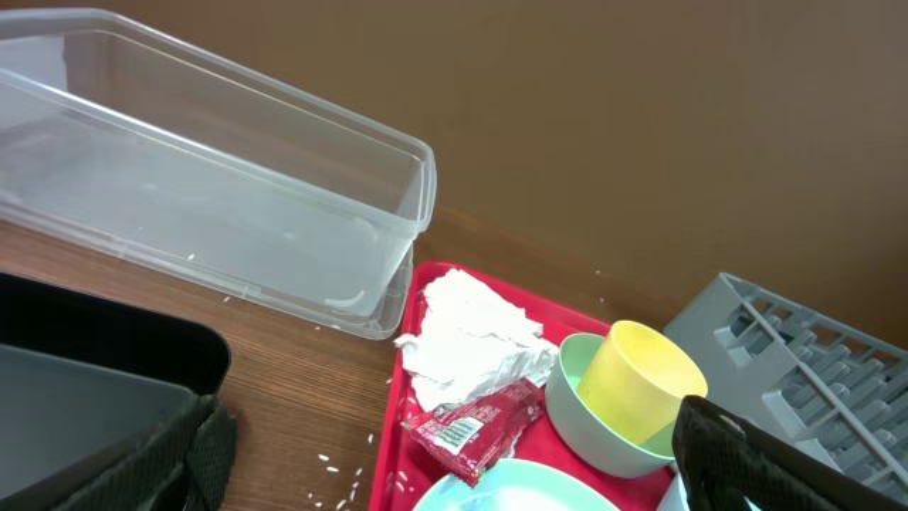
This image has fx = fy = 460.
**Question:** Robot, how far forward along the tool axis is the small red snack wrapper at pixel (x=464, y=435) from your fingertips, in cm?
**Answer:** 13.4 cm

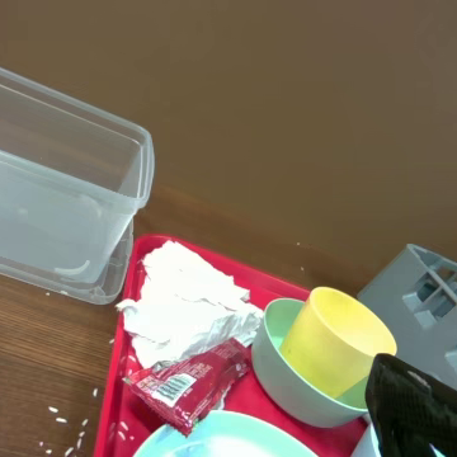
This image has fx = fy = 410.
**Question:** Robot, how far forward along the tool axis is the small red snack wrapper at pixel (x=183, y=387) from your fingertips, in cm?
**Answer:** 13.6 cm

